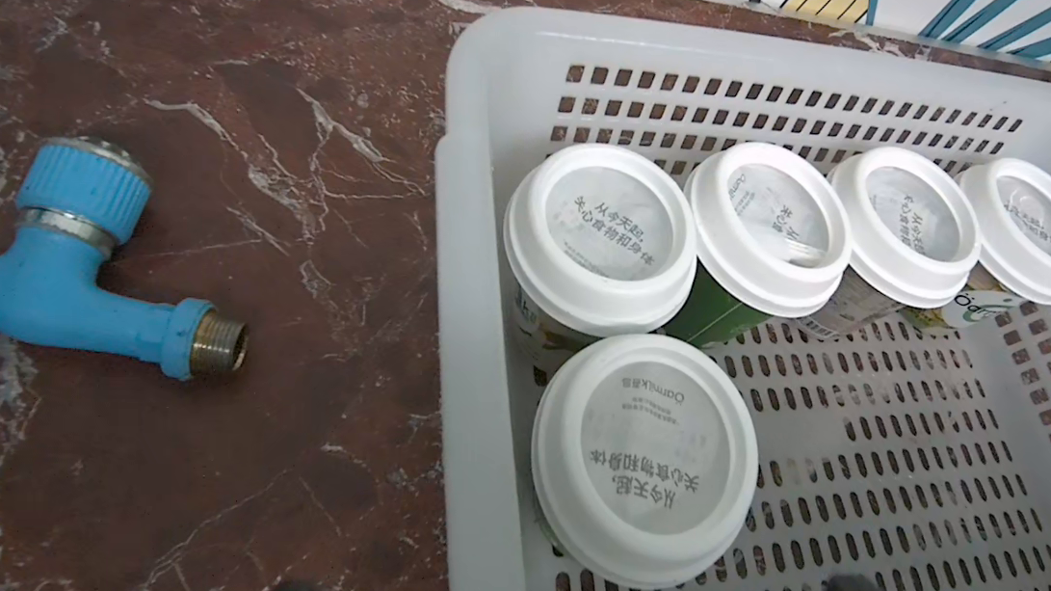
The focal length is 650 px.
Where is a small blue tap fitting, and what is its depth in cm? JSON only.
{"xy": [29, 294], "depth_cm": 22.4}
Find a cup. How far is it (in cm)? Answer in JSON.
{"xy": [645, 446], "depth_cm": 20.6}
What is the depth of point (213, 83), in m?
0.31
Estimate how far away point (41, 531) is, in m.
0.21
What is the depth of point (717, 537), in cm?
18.9
